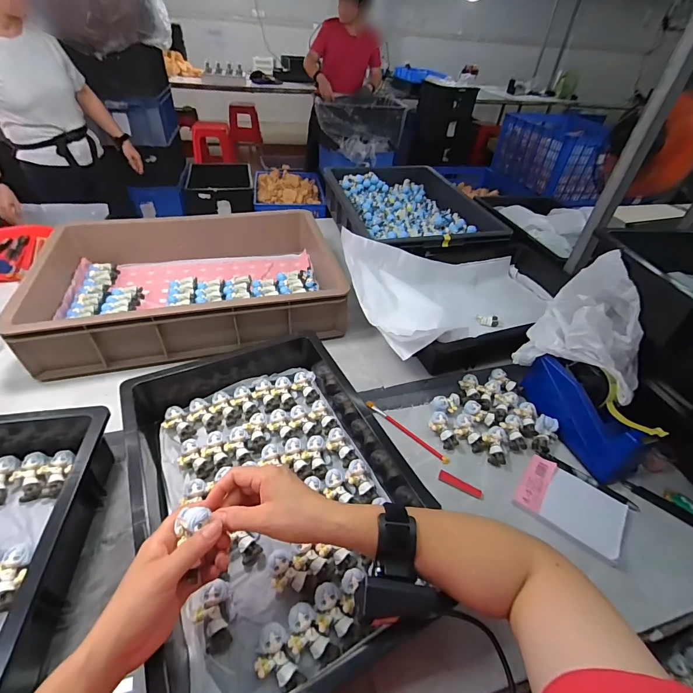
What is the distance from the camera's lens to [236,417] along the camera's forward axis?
23.07 inches

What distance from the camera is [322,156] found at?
89.45 inches

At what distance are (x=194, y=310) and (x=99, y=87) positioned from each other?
1.988 m

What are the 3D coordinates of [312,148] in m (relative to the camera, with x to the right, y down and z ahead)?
(-0.227, -1.320, 2.401)

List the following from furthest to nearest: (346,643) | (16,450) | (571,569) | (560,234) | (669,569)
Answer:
(560,234), (16,450), (669,569), (346,643), (571,569)

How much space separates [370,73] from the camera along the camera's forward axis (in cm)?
223.3

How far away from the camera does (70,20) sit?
5.240 ft

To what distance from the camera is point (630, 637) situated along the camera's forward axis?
264 mm

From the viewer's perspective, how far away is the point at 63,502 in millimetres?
395

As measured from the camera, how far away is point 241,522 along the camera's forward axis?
333 millimetres

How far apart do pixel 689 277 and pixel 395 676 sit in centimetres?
74.4

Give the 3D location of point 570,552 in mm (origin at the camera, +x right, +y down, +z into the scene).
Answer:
(293, 269, 472)

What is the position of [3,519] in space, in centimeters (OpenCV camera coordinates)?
(-43.6, 22.0, 45.8)

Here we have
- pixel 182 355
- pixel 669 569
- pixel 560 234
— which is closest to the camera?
pixel 669 569

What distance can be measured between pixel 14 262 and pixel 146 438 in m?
0.721

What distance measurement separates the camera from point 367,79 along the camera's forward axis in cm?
223.1

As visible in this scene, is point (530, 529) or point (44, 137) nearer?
point (530, 529)

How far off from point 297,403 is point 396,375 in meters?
0.203

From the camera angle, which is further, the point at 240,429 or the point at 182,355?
the point at 182,355

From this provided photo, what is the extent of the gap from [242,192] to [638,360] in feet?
7.180

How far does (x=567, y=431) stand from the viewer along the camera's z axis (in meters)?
0.570

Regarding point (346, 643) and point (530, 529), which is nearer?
point (346, 643)

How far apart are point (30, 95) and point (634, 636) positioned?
7.098 ft
